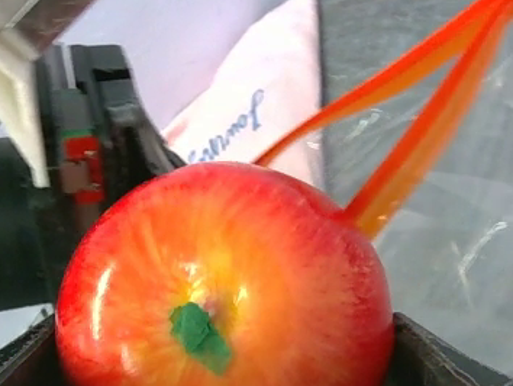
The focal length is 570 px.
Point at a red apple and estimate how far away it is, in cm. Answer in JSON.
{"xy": [226, 311], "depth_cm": 10.6}
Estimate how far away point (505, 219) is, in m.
0.407
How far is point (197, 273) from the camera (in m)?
0.108
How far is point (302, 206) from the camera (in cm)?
11.6
